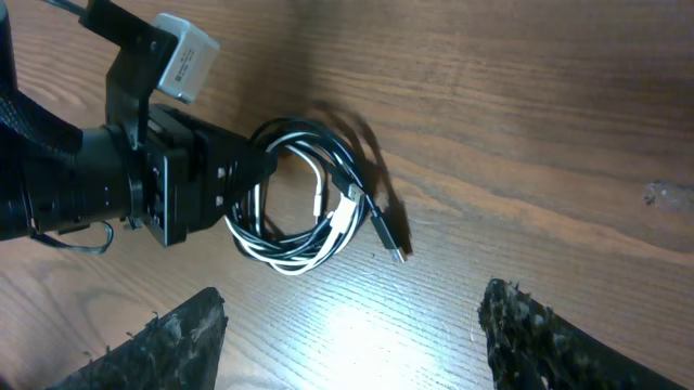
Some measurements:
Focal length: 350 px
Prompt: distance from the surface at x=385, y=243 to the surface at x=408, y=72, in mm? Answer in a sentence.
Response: It comes to 133 millimetres.

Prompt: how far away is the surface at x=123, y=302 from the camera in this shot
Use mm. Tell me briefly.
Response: About 379 millimetres.

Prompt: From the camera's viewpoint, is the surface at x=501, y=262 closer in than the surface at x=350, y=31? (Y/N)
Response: Y

